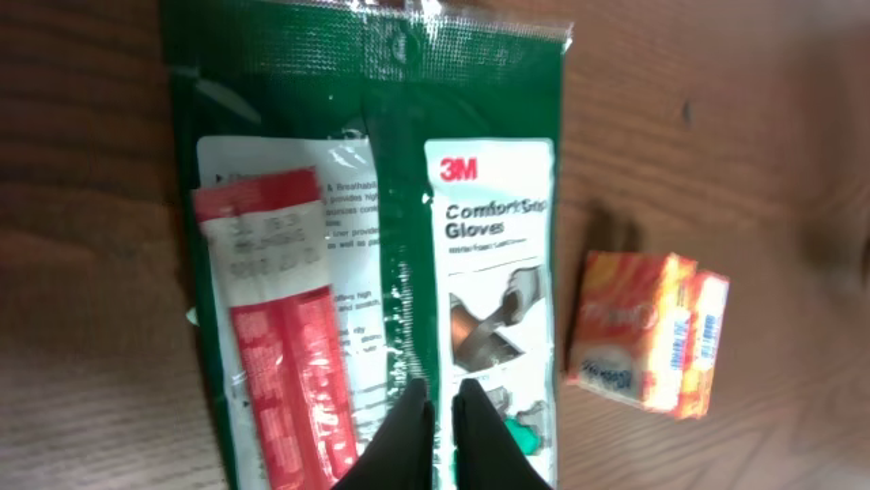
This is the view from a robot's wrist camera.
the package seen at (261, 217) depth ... 0.12 m
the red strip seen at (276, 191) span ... 0.03 m
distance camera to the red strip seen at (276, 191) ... 0.12 m
